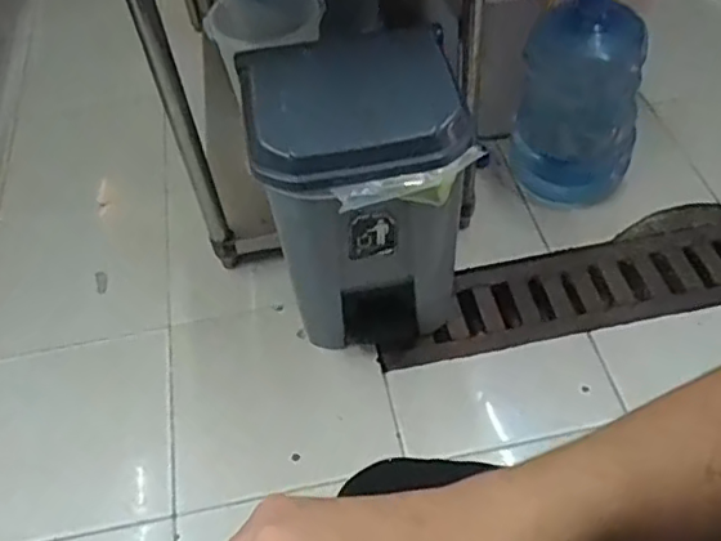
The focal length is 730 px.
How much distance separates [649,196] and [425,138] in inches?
27.91

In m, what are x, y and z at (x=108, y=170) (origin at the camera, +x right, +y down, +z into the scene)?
(-0.603, -0.239, 1.748)

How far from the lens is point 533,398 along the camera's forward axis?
129.4cm

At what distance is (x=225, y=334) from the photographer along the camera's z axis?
1420 millimetres

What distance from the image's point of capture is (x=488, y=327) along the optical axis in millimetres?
1423

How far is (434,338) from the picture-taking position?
4.578 feet

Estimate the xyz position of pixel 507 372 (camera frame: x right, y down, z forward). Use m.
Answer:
(0.267, 0.185, 1.321)

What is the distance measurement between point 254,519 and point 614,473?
156 millimetres

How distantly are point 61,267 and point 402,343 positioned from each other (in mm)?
802

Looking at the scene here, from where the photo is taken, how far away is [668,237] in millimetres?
1483

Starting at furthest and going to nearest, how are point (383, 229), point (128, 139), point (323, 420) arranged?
1. point (128, 139)
2. point (323, 420)
3. point (383, 229)

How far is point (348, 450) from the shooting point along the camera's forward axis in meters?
1.257

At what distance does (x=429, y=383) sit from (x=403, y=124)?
1.645ft

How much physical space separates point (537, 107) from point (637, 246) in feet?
1.152

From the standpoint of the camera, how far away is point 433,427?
1.281 m

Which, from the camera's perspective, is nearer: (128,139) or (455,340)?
(455,340)

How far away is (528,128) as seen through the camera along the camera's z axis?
1490mm

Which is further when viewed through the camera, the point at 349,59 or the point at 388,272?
the point at 388,272

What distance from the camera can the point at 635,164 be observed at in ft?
4.928

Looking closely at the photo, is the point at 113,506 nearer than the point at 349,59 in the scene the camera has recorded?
No

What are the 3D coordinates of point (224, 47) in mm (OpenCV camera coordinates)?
(-300, -494, 1613)

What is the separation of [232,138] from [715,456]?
4.833ft

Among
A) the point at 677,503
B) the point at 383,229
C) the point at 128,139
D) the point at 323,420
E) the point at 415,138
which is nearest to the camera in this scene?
the point at 677,503
